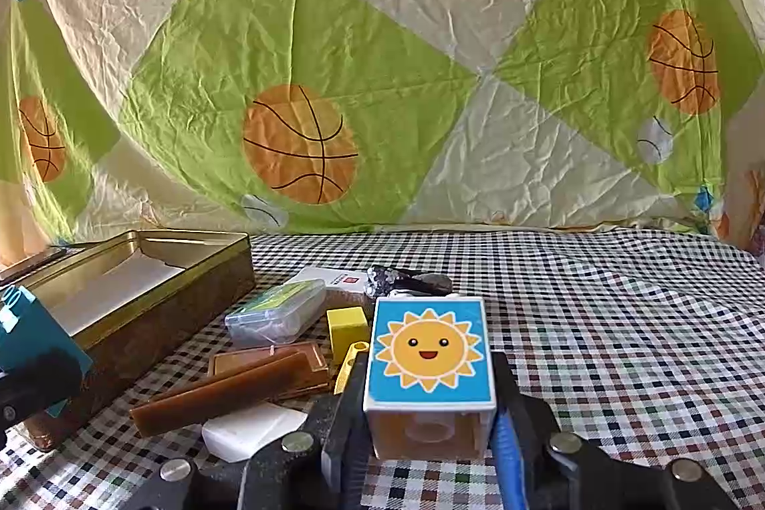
[request] Need depth of the sun block at (428, 399) from the camera. Answer in centimeters. Round it.
[reply] 9 cm
[request] How wide does the hand have to open to take the sun block at (428, 399) in centimeters? Round it.
[reply] 3 cm
